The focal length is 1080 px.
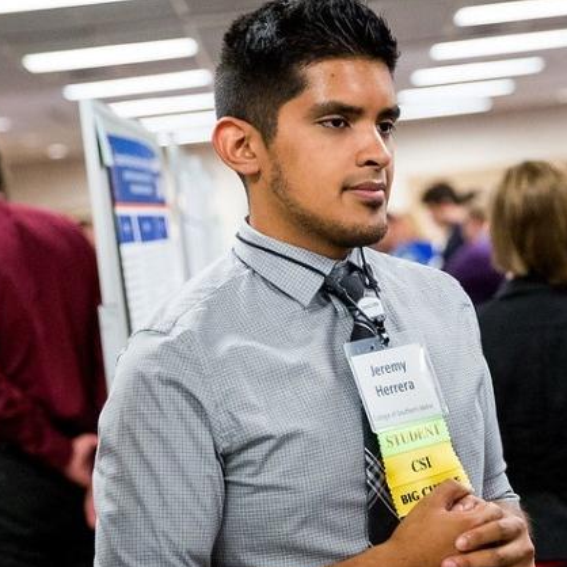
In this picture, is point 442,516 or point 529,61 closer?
point 442,516

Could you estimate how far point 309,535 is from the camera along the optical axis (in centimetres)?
128

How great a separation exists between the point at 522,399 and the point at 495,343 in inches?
5.0

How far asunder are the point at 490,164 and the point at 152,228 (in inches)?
506

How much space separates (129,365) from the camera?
4.23 feet

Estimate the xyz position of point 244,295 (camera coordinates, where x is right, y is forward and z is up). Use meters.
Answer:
(-0.05, 1.38, -0.01)

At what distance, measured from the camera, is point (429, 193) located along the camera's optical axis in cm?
800

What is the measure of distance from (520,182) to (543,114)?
1330 cm

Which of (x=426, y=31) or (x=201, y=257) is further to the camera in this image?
(x=426, y=31)

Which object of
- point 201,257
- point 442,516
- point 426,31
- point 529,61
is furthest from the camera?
point 529,61

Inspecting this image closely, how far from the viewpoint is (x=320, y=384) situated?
132 centimetres

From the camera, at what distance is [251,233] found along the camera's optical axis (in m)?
1.44

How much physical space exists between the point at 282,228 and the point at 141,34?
272 inches

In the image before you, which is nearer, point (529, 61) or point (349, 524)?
point (349, 524)

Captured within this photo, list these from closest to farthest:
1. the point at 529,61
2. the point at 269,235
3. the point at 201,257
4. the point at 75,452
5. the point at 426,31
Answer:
the point at 269,235
the point at 75,452
the point at 201,257
the point at 426,31
the point at 529,61

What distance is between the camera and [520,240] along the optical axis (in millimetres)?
2312

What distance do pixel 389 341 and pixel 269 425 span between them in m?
0.22

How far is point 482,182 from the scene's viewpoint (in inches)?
598

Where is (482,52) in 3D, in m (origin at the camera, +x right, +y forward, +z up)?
(1.88, 10.22, 2.19)

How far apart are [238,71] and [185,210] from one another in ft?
9.35

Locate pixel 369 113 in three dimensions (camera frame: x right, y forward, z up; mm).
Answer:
(113, 1411, 222)

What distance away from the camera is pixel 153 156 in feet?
9.81

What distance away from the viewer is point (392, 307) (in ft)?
4.83
